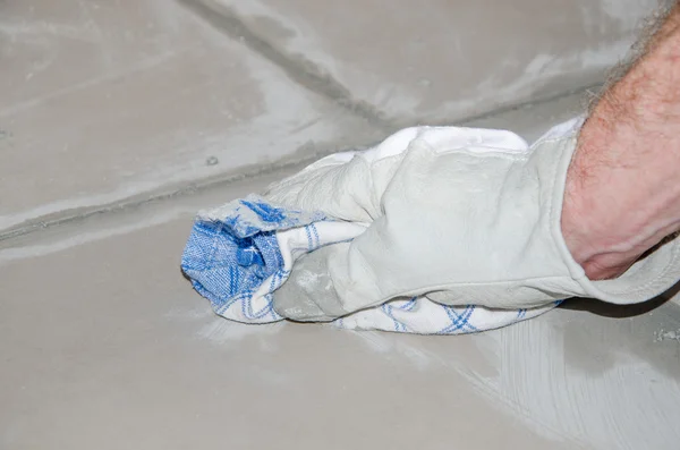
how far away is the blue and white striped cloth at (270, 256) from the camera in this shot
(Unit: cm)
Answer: 75.6 cm
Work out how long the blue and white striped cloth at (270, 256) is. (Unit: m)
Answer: 0.220 m
